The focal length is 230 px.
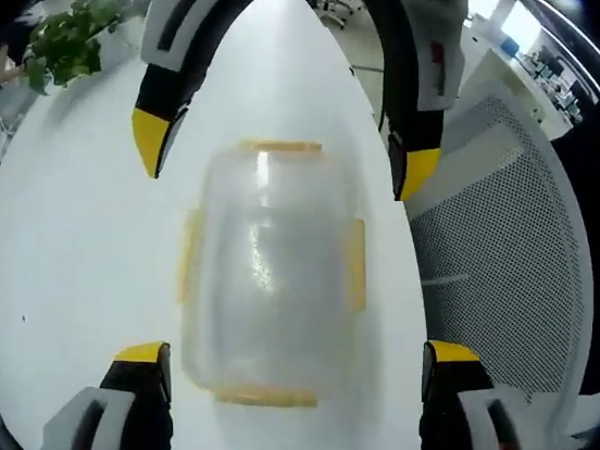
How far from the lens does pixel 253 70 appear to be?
31.6cm

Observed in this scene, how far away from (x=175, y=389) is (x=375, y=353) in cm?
20.0

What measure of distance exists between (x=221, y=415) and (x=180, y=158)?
11.13 inches

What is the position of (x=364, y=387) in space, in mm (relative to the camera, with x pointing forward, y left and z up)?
(172, -61, -153)

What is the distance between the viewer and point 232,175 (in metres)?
0.239

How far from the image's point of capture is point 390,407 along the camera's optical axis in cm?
16.4

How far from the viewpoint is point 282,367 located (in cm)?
17.6

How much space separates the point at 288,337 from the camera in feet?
0.611

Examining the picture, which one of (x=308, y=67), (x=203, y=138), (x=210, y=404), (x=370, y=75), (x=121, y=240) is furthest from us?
(x=370, y=75)

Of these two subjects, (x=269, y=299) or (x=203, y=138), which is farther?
(x=203, y=138)

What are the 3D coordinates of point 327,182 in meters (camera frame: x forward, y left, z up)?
(0.245, -0.030, 0.046)

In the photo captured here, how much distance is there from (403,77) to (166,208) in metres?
0.240

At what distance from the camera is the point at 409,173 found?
0.111 m

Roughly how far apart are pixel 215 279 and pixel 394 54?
212 mm

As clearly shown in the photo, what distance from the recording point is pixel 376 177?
0.836 feet

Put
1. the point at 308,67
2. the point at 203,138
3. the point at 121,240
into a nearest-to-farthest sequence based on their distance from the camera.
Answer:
1. the point at 121,240
2. the point at 203,138
3. the point at 308,67

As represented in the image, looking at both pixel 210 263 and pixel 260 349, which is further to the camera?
pixel 210 263

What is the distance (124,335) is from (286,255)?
0.197m

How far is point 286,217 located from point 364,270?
92 millimetres

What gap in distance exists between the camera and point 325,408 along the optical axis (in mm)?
163

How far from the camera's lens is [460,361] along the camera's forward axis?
2.66 inches

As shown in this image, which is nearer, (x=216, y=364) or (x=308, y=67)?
(x=216, y=364)

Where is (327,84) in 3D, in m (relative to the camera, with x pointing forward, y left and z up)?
(0.313, -0.042, 0.223)
